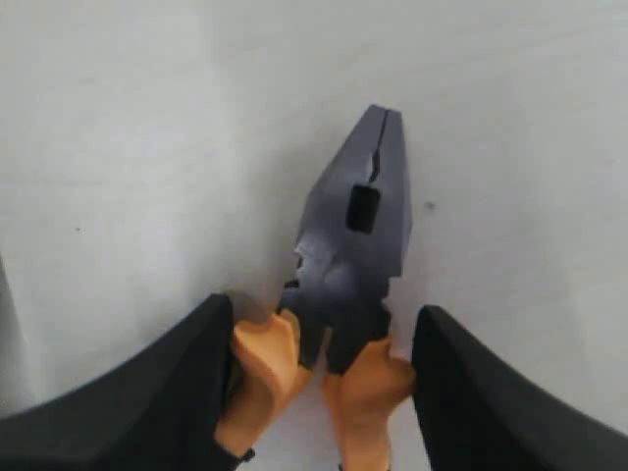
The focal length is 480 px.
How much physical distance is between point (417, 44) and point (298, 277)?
0.068m

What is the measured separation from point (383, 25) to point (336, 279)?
0.067m

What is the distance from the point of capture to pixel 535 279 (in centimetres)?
13.1

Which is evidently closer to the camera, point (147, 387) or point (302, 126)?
point (147, 387)

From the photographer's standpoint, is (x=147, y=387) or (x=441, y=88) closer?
(x=147, y=387)

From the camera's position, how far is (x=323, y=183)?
0.115 m

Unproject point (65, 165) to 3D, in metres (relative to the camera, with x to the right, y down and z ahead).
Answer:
(-0.063, -0.013, 0.124)

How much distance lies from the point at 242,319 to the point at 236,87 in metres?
0.060

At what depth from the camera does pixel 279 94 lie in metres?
0.126

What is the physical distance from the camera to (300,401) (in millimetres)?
128

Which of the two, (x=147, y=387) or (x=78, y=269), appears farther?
(x=78, y=269)

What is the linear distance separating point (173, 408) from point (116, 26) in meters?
0.095

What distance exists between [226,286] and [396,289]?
45mm

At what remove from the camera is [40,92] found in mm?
123

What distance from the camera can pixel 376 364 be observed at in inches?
4.41

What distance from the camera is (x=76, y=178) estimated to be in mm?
124

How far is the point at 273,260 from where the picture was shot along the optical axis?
0.416 ft

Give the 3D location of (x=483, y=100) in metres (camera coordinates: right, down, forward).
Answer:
(0.045, -0.031, 0.129)

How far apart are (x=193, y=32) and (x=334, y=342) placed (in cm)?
8.5

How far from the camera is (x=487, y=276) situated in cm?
13.0

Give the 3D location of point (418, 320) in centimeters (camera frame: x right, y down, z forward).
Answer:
(2.5, 2.5, 11.4)
